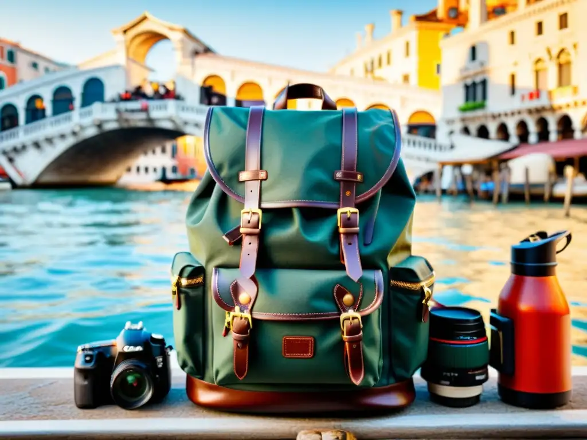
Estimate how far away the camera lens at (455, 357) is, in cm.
125.7
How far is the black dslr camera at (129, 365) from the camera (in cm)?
126.4
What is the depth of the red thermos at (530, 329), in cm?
123.2
